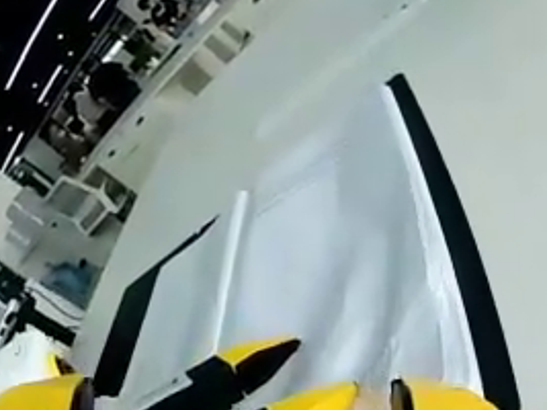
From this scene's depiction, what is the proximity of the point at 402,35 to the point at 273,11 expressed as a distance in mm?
2063

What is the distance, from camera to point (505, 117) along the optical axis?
0.243 meters

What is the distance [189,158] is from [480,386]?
0.719 metres

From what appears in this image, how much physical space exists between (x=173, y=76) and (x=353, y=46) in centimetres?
243.7

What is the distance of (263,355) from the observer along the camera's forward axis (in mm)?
242

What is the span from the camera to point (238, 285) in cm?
34.9

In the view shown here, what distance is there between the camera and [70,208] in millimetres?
3230

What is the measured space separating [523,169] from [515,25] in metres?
0.148

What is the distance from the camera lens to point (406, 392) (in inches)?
5.00

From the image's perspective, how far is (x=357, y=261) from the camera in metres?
0.262

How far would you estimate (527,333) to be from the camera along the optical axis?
6.24 inches

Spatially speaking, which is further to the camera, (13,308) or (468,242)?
(13,308)

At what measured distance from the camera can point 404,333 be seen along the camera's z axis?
0.197m

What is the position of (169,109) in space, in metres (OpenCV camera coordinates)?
(-0.685, -0.632, 2.756)

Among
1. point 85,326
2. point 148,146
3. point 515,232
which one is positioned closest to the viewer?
point 515,232

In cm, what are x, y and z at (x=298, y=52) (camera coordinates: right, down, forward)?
(4.4, -25.1, 68.4)

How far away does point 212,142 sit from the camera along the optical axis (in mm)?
758

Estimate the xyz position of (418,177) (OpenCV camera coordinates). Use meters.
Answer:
(0.094, -0.017, 0.268)

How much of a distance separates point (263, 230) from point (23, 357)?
0.802 feet

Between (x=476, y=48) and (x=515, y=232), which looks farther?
(x=476, y=48)

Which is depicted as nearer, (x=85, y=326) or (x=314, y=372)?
(x=314, y=372)

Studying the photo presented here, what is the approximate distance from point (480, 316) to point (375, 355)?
5.5cm

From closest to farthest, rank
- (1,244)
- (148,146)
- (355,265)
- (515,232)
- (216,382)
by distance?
(515,232) < (216,382) < (355,265) < (148,146) < (1,244)
